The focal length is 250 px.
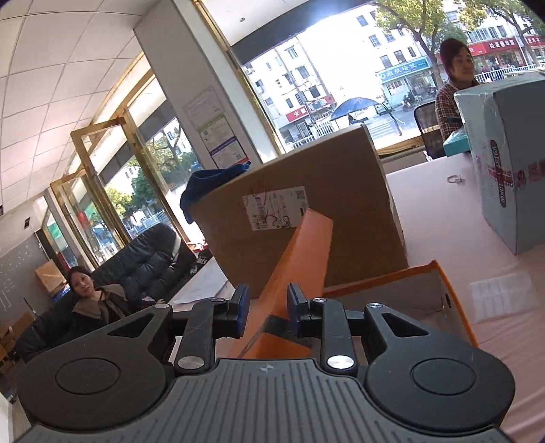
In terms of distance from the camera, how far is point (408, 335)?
0.227 ft

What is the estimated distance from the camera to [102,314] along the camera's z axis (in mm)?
1321

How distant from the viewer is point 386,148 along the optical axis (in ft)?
5.814

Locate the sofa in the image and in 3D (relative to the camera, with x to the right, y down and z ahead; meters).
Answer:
(142, 257), at (-1.092, 0.257, 2.054)

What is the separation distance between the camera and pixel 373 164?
364 mm

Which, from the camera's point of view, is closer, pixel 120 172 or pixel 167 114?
pixel 167 114

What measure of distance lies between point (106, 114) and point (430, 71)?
14.807ft

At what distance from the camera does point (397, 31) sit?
2.366 meters

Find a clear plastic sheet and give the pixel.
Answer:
[501,296]

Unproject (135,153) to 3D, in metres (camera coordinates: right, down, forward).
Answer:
(-1.628, -0.927, 2.777)

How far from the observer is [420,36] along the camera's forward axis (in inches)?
89.23

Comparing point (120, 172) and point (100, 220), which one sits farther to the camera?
point (100, 220)

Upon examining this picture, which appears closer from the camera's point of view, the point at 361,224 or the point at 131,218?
the point at 361,224

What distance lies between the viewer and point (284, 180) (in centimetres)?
43.7

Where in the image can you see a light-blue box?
[504,153]

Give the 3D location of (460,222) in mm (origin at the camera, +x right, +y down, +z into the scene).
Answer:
(448, -14, 459)

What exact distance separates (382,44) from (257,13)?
1747 millimetres

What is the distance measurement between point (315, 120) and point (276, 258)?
341.0 centimetres

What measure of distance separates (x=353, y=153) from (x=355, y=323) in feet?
1.114

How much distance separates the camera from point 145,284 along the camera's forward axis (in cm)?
194.2
